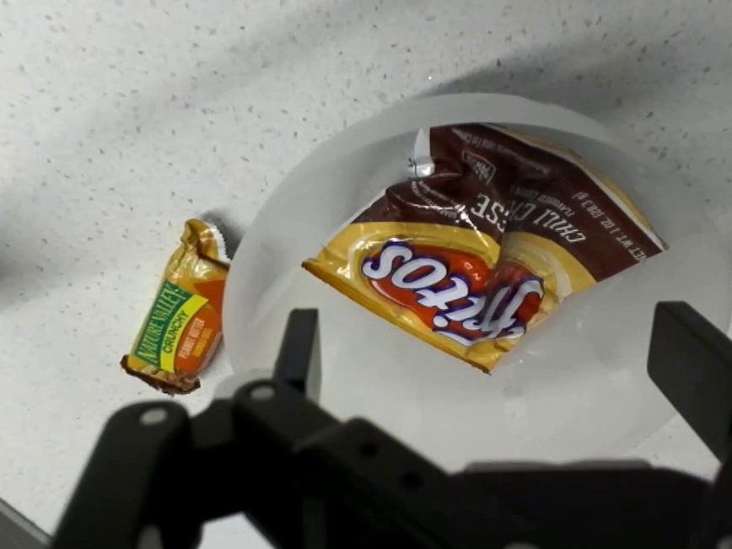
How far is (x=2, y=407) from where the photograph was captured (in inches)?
16.39

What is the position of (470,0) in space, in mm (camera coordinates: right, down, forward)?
(43, -114, 255)

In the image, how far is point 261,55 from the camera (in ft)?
0.894

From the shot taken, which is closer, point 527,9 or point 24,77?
point 527,9

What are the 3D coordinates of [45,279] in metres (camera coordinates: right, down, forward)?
(-0.182, 0.003, 0.353)

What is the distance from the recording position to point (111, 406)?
0.408 m

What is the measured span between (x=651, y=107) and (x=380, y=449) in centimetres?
24.7

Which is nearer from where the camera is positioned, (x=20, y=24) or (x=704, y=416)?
(x=704, y=416)

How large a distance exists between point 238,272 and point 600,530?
17.9cm

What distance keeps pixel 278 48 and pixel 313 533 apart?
224 mm

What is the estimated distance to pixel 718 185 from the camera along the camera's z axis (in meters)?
0.300

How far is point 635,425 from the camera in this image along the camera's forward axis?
0.290m

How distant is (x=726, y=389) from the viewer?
0.128 metres

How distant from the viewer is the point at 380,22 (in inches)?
10.32

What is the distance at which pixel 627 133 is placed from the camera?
287mm

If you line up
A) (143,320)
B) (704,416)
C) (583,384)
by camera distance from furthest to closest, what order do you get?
(143,320) > (583,384) > (704,416)

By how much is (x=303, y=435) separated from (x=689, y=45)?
0.825ft

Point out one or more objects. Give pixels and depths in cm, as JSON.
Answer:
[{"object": "small yellow-orange Nature Valley packet", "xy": [179, 321], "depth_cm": 32.4}, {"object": "bowl", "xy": [533, 418], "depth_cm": 33.7}]
